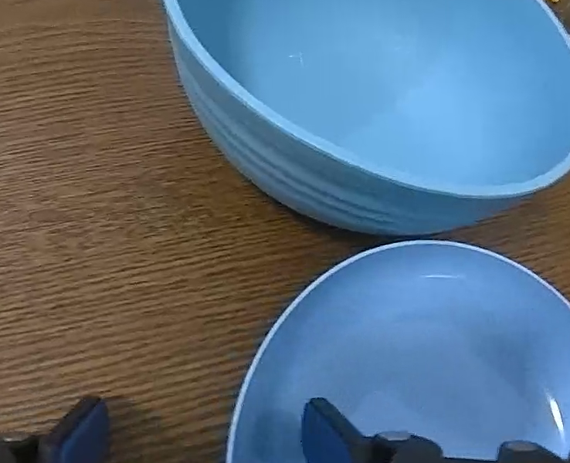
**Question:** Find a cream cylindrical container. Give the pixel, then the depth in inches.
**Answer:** I can't find the cream cylindrical container in this picture.

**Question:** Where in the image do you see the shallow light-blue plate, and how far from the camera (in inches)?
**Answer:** (435, 373), 7.4 inches

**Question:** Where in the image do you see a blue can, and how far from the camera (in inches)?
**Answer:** This image doesn't seem to have a blue can in it.

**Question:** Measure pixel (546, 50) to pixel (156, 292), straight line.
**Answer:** Pixel (546, 50) and pixel (156, 292) sit about 6.8 inches from each other.

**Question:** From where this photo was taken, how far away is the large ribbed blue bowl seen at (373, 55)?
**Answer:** Relative to the camera, the large ribbed blue bowl seen at (373, 55) sits at a depth of 9.9 inches.

